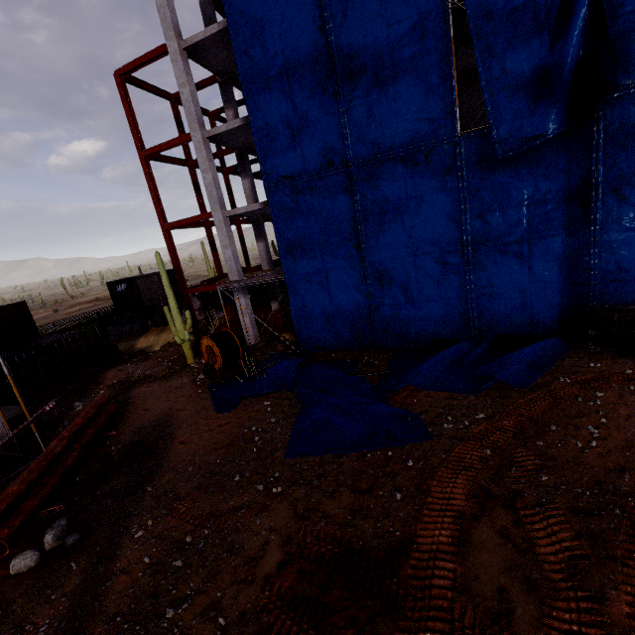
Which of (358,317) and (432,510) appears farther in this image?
(358,317)

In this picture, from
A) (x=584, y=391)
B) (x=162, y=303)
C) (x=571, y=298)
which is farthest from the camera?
(x=162, y=303)

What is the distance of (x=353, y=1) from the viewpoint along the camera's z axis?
1116cm

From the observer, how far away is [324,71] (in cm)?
1210

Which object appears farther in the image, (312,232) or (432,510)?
(312,232)

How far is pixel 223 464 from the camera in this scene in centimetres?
902

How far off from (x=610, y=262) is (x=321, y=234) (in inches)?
418

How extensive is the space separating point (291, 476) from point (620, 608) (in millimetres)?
6039

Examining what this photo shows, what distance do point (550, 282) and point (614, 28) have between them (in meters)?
7.64

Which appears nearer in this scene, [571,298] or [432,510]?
[432,510]

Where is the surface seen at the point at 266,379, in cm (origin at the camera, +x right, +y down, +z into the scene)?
(-222, 269, 1379)

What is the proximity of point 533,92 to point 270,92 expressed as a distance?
9.45m

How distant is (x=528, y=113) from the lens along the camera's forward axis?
1026 cm

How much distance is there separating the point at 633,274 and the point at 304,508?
43.4ft

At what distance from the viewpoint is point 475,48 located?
10.3 m

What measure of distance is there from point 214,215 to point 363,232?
8.79m

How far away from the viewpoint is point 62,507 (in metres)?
8.45

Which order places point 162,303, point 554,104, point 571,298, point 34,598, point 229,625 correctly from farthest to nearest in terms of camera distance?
1. point 162,303
2. point 571,298
3. point 554,104
4. point 34,598
5. point 229,625

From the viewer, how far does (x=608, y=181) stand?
10453 millimetres

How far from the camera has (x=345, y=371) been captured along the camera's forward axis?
12.6m

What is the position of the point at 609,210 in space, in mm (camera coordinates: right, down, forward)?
(9829, -3588, 10680)

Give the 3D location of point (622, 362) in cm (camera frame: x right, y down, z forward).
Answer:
(956, 141, 995)

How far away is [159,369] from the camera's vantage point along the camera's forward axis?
17531 mm
